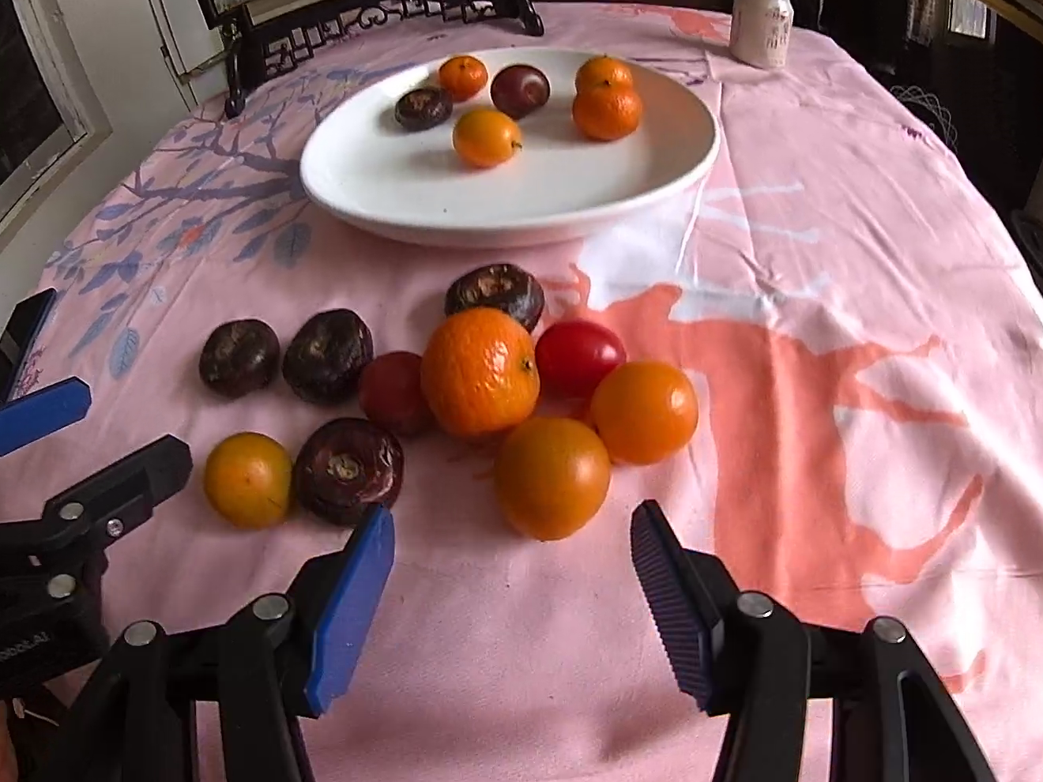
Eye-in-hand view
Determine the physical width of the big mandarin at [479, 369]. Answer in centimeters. 3.9 cm.
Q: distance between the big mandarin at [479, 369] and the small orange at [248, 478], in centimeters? 8.9 cm.
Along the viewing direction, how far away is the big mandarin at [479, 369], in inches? 6.0 in.
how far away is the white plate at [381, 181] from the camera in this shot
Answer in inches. 10.8 in.
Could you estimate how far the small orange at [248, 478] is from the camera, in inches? 5.8 in.
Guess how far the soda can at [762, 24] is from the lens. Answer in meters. 0.338 m.
